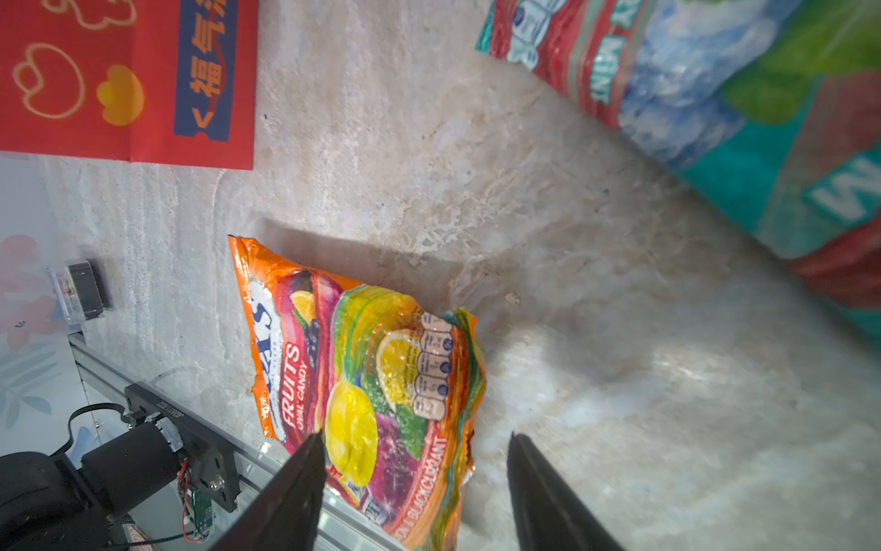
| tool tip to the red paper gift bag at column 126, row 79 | 165 mm |
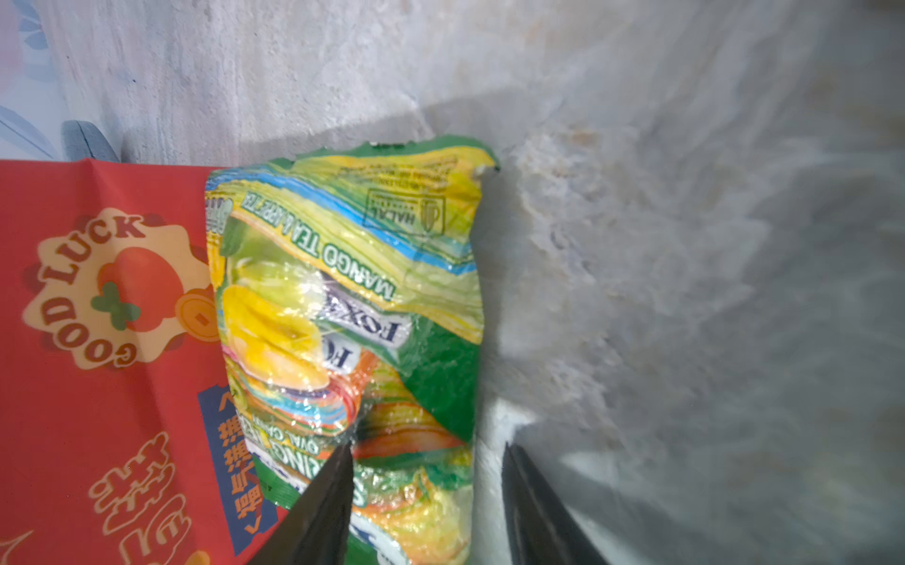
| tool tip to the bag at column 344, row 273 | 58 mm |
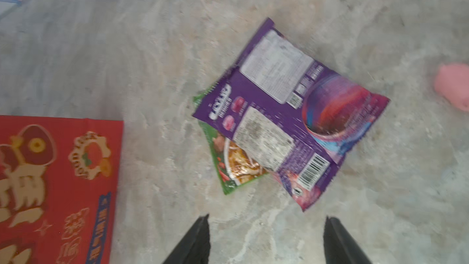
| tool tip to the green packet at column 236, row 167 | 171 mm |
